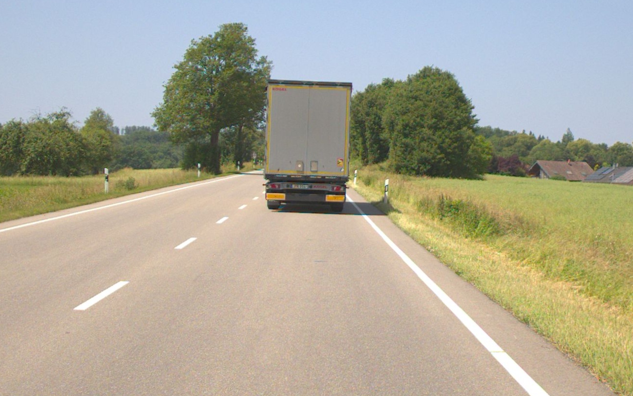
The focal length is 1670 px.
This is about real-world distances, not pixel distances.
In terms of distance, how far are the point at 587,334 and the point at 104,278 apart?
7.98 m

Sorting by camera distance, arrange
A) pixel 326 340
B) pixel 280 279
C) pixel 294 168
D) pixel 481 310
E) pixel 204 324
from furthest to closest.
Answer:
1. pixel 294 168
2. pixel 280 279
3. pixel 481 310
4. pixel 204 324
5. pixel 326 340

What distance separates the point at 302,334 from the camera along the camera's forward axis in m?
14.9

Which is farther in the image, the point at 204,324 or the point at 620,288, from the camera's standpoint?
the point at 620,288

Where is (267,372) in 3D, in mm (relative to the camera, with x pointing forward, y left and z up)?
(12155, 354, -1256)

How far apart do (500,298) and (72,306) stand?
511 cm

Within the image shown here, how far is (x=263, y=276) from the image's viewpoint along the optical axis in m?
21.9

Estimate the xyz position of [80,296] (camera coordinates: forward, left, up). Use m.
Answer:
(18.41, 2.58, -1.07)

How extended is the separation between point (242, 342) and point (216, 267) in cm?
966

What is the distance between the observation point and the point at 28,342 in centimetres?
1390

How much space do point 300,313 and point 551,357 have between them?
13.9ft

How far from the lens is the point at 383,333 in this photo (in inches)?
594

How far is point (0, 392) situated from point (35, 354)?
217cm

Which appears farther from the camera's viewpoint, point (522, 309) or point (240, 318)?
point (522, 309)

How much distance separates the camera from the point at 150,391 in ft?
36.4

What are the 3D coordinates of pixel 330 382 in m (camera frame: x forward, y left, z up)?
(11.70, -0.10, -1.28)

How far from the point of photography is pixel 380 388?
11.4 m

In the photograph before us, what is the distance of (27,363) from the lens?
1249 cm

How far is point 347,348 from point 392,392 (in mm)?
2676

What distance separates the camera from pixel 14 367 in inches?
485

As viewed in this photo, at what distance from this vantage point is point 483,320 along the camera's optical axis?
16432 millimetres

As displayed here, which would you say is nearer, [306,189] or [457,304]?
[457,304]

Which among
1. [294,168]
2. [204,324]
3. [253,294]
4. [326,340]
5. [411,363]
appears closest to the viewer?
[411,363]
